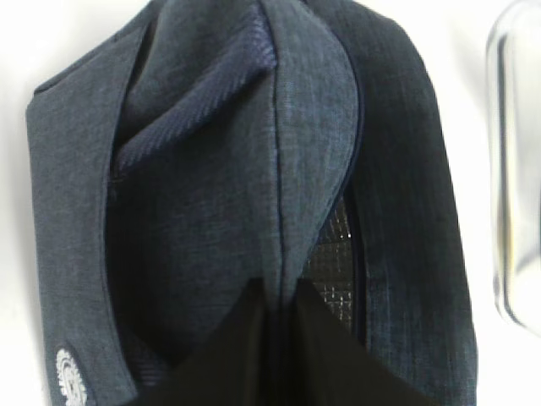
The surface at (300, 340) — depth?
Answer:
0.084 meters.
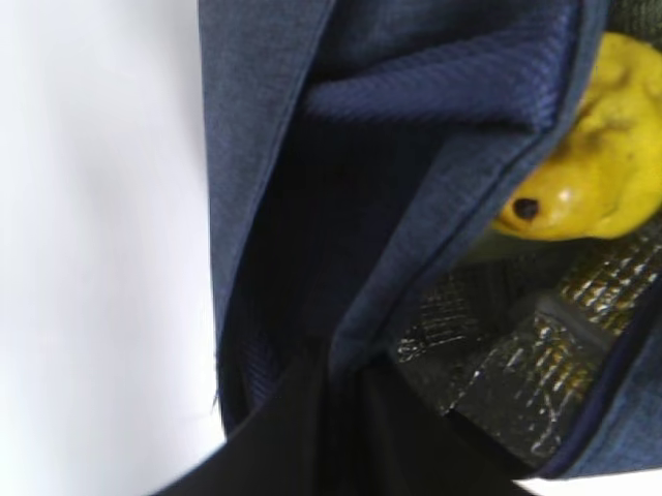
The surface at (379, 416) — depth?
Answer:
0.083 meters.
